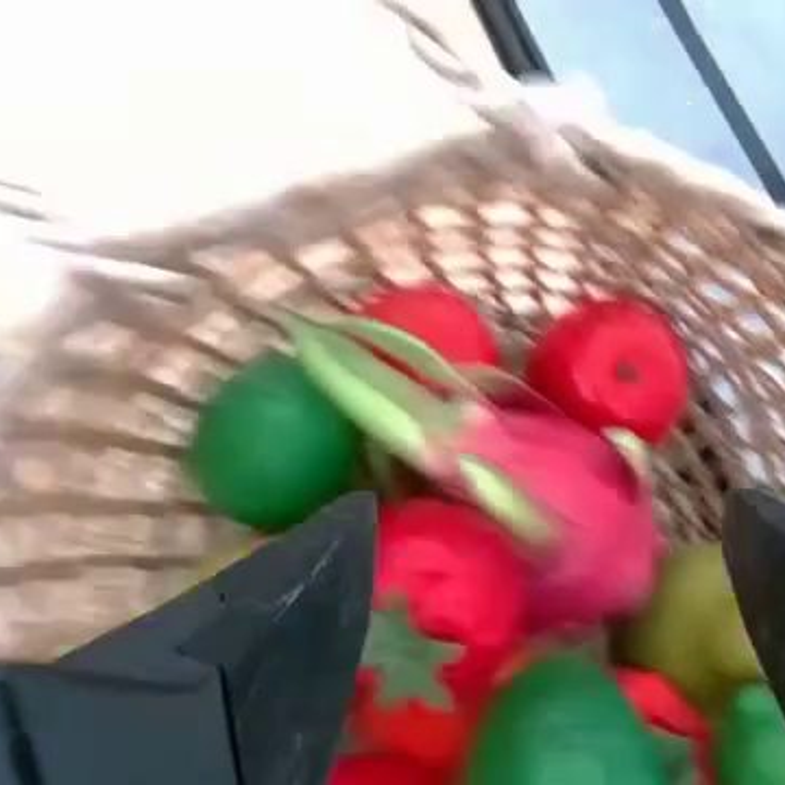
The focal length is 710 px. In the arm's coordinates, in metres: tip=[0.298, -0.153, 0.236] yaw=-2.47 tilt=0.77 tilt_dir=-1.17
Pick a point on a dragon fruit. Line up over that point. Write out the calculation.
Dragon fruit: pixel (552, 476)
Spot straight below the gripper: (420, 591)
Error right in the picture: about 0.052 m
Error up in the picture: about 0.044 m
Picture right, in the arm's axes = (cos(yaw), sin(yaw)) = (cos(-2.47), sin(-2.47)) = (-0.783, -0.622)
Picture up, in the arm's axes = (-sin(yaw), cos(yaw)) = (0.622, -0.783)
Move = error right * picture right + error up * picture up = 0.052 * (-0.783, -0.622) + 0.044 * (0.622, -0.783) = (-0.013, -0.067) m
Goal = tip + move = (0.298, -0.153) + (-0.013, -0.067) = (0.285, -0.220) m
Distance to move = sqrt((-0.013)^2 + (-0.067)^2) = 0.068 m
Already lined up (within 0.02 m)? 0.068 >= 0.02, so no
